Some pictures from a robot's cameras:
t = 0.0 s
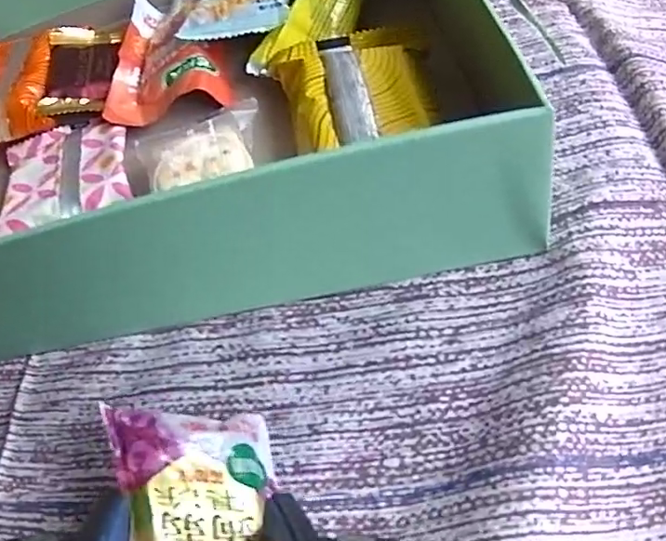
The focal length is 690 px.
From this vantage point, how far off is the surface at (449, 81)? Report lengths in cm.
26.2 cm

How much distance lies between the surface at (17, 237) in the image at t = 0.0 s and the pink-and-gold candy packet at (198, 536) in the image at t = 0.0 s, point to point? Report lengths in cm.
10.7 cm

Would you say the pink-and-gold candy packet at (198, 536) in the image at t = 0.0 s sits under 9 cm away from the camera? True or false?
false

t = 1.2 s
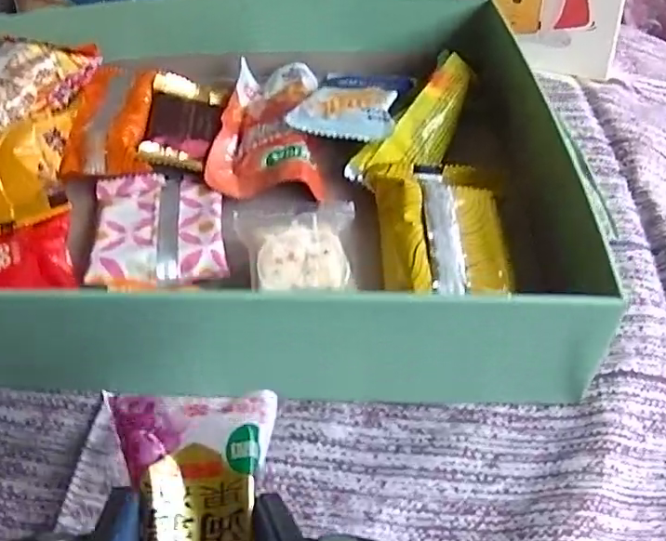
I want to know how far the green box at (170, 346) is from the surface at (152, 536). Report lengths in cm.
10.9 cm

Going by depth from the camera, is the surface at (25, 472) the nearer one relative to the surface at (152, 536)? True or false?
false

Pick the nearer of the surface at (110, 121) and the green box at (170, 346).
the green box at (170, 346)

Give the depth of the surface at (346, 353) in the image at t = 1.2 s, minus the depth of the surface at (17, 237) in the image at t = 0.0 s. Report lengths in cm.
4.6 cm

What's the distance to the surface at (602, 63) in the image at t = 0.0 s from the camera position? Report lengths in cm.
27.1 cm

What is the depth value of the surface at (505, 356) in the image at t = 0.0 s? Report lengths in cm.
19.7 cm

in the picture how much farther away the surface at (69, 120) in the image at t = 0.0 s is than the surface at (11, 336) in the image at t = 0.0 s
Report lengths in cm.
8.1 cm

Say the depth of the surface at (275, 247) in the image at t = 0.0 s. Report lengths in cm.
20.3 cm

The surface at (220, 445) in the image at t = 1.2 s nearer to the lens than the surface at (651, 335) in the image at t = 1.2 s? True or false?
true

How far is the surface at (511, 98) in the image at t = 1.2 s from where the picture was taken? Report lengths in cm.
34.0 cm

